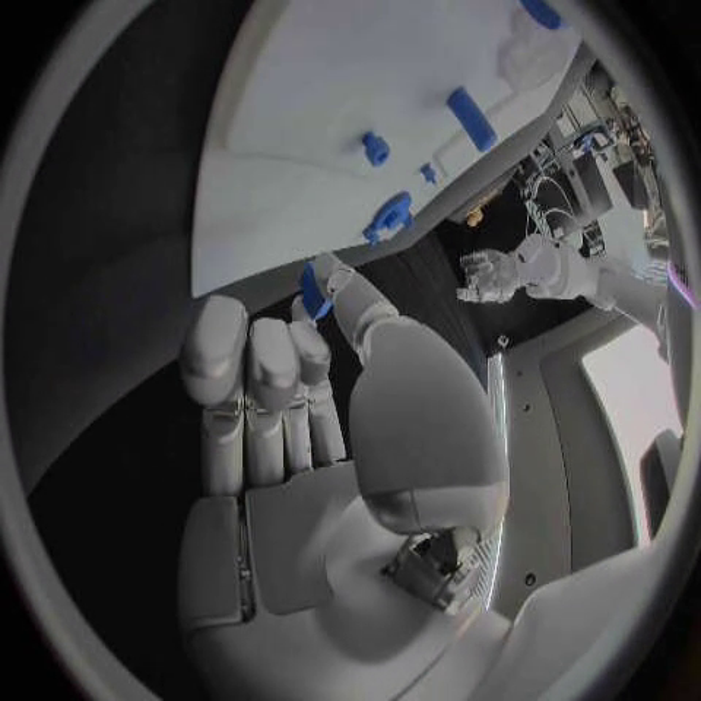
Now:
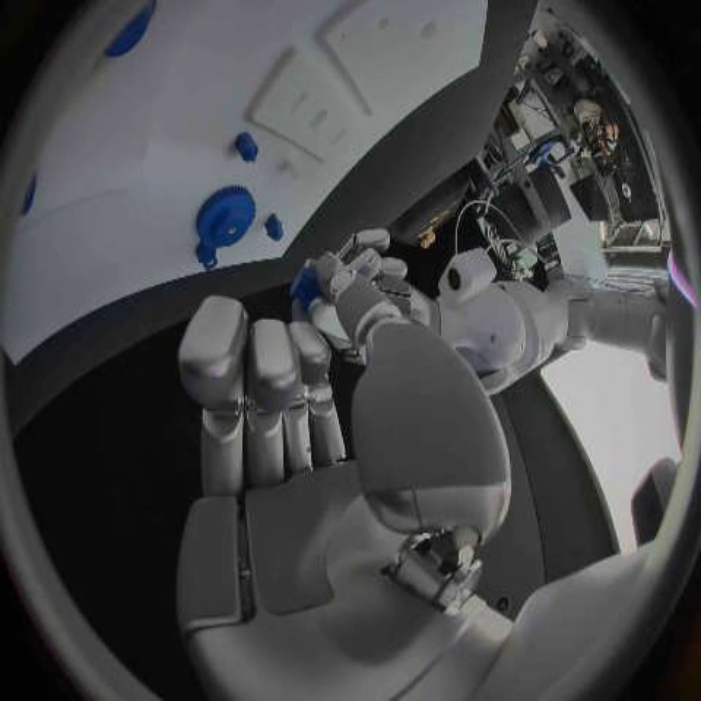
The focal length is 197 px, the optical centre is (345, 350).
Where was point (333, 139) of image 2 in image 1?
[456, 167]
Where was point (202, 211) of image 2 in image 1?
[383, 206]
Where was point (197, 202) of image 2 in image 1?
[383, 200]
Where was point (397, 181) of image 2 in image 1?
[472, 182]
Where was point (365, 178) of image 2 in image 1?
[455, 183]
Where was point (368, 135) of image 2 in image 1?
[471, 162]
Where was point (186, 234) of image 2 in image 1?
[365, 219]
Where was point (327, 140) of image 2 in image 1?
[453, 169]
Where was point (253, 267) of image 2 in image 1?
[369, 246]
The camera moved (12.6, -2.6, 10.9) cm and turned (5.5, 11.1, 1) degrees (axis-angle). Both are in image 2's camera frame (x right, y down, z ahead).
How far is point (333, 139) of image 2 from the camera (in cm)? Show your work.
Match in image 1: (456, 167)
Lens distortion: too large to triangulate
Estimated depth ≈ 15.6 cm
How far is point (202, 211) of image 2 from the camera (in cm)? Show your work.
Match in image 1: (383, 206)
Lens distortion: too large to triangulate
Estimated depth ≈ 12.9 cm
